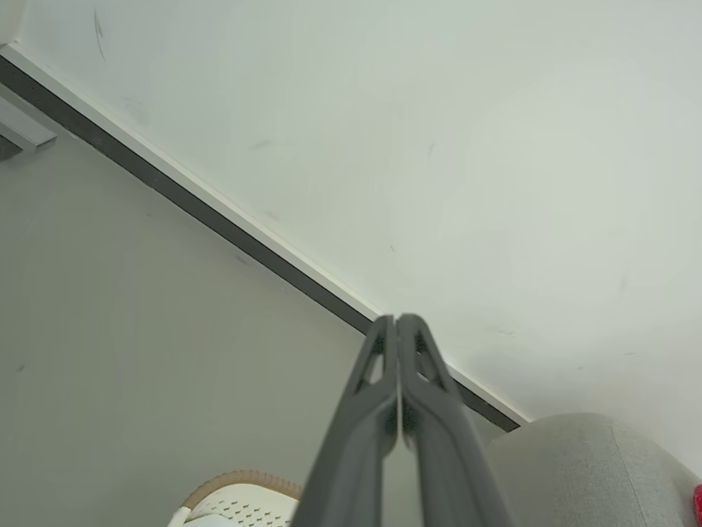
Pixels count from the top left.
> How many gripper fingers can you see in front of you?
You can see two gripper fingers.
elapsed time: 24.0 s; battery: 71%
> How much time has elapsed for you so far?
24.0 s
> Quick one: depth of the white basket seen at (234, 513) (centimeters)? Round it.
roughly 43 cm
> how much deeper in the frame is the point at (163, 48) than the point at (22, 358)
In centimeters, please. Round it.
roughly 16 cm
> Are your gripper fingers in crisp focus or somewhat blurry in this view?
Your gripper fingers look somewhat blurry.
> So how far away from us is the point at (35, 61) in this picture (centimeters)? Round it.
roughly 68 cm
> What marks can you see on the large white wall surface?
Faint dark scuffs and smudges
